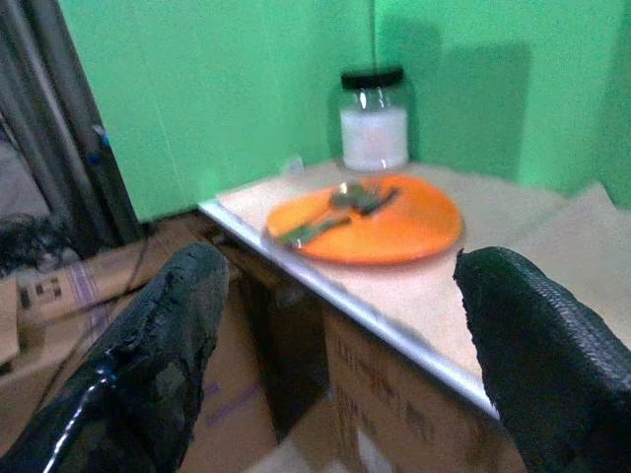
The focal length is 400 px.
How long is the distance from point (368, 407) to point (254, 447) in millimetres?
337

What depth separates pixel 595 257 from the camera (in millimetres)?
354

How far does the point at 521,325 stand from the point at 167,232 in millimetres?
911

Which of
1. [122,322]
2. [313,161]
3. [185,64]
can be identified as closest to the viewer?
[122,322]

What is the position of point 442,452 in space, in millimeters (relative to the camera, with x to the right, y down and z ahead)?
(161, 283, 509)

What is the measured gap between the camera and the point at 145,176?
561 mm

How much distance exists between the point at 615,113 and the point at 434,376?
1.171ft

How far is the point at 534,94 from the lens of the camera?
48.2 centimetres

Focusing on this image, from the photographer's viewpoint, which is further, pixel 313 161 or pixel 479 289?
pixel 313 161

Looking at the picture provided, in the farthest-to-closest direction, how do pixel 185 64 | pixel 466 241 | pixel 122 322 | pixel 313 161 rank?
pixel 313 161, pixel 185 64, pixel 466 241, pixel 122 322

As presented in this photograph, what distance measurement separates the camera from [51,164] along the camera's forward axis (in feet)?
4.17

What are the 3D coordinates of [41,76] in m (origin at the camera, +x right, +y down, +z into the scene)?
(-0.832, -0.472, 1.206)

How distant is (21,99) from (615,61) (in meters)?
1.45

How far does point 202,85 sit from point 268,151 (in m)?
0.14

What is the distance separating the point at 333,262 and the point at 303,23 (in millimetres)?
402

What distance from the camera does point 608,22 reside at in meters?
0.41

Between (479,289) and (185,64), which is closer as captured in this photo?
(479,289)

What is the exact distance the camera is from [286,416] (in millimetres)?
954

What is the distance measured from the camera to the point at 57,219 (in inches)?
48.62

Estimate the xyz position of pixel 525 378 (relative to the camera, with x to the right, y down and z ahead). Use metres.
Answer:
(0.038, 0.027, 0.072)

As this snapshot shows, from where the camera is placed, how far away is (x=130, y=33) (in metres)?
0.50

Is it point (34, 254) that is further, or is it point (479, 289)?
point (34, 254)

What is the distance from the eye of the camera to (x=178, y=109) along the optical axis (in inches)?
21.85
